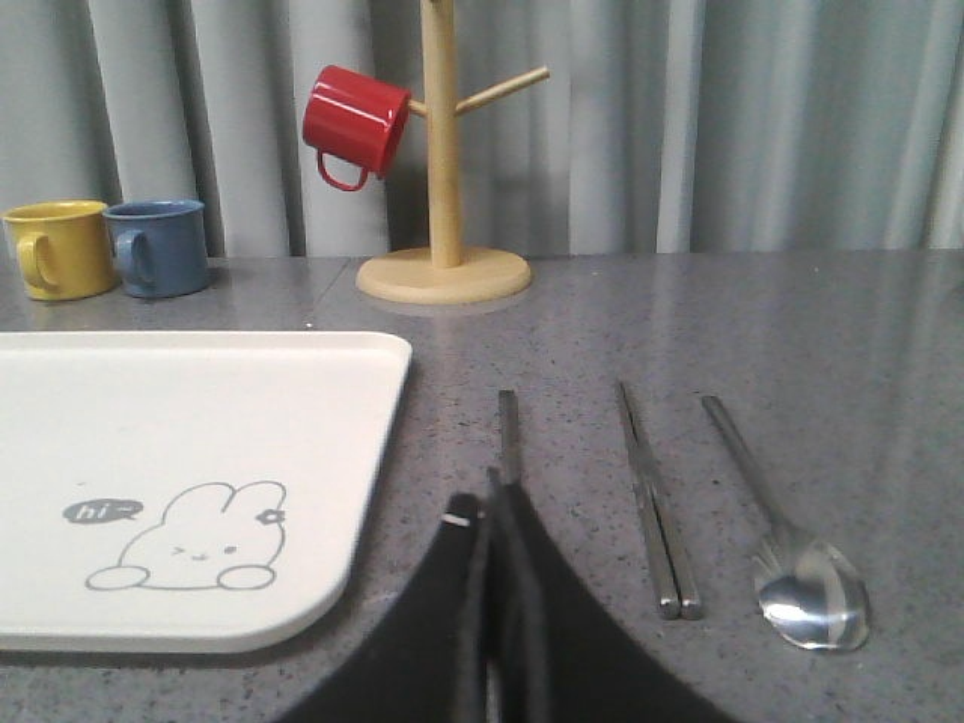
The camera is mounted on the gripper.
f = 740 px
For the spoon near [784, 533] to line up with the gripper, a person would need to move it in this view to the left.
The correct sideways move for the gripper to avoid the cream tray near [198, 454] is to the right.
